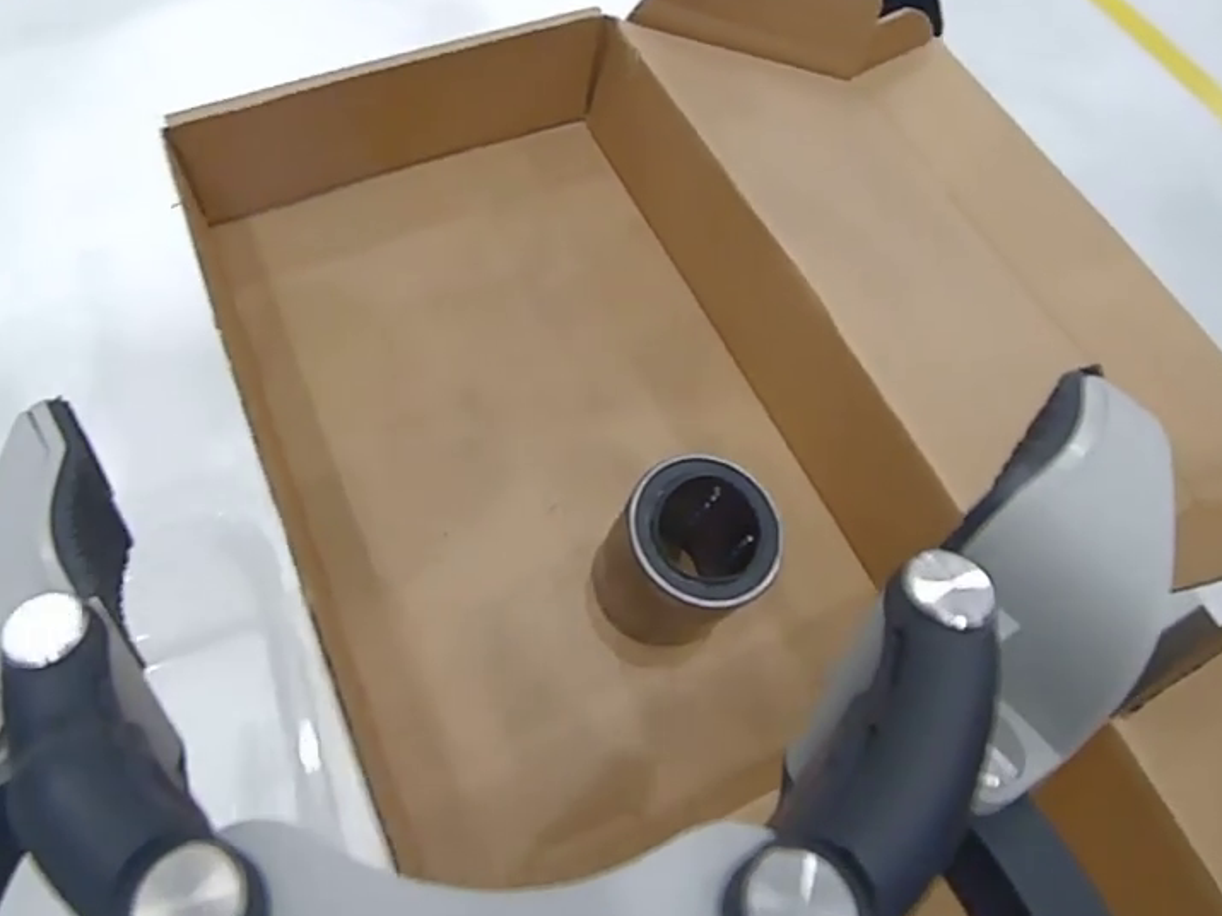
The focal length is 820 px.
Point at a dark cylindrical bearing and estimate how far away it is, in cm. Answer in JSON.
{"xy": [701, 515], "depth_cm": 28.2}
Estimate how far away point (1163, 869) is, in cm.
23.4
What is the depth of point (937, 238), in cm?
40.4
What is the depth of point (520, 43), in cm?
37.6
